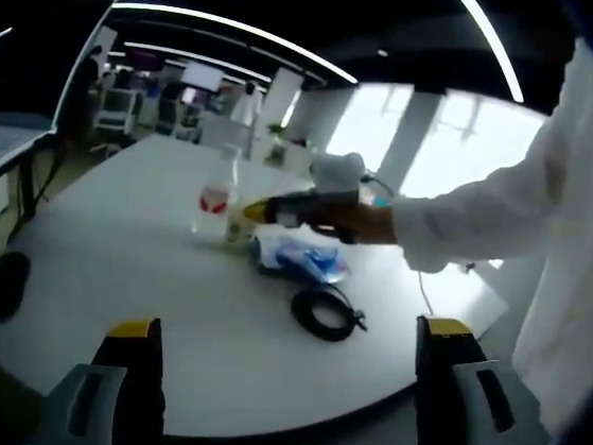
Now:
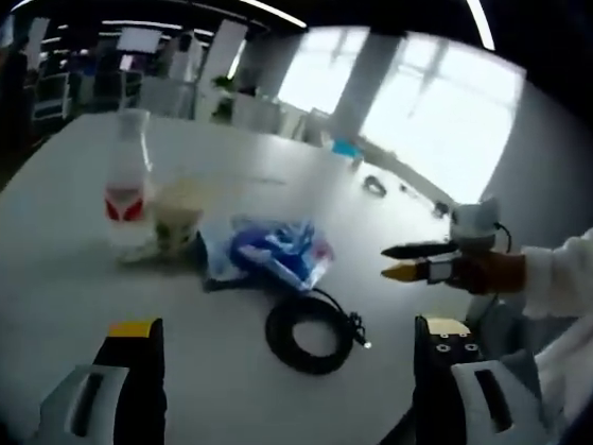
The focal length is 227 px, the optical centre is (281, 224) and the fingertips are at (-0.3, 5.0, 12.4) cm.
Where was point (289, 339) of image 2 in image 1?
[308, 313]
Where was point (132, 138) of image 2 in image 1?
[231, 163]
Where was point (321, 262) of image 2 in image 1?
[340, 271]
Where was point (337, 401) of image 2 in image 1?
[338, 362]
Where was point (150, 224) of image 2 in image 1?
[225, 222]
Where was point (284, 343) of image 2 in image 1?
[305, 315]
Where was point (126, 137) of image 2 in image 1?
[224, 159]
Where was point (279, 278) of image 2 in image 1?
[307, 271]
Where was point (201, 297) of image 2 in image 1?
[250, 277]
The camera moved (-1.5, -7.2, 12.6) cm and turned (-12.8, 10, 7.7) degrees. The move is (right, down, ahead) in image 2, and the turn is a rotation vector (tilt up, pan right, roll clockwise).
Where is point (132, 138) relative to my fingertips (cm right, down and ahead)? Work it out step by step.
Match in image 1: (231, 163)
Lens distortion: too large to triangulate
Estimated depth ≈ 17.0 cm
Right of the camera ≈ -14.3 cm
Down from the camera ≈ -8.2 cm
Offset = (right, down, depth) − fingertips = (-14.3, -8.2, 17.0) − (-0.3, 5.0, 12.4) = (-14.0, -13.2, 4.6) cm
Between the fingers? no
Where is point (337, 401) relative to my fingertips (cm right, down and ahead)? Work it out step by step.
Match in image 1: (338, 362)
Lens distortion: too large to triangulate
Estimated depth ≈ 18.2 cm
Right of the camera ≈ 6.0 cm
Down from the camera ≈ 19.1 cm
Offset = (right, down, depth) − fingertips = (6.0, 19.1, 18.2) − (-0.3, 5.0, 12.4) = (6.3, 14.1, 5.8) cm
Between the fingers? no
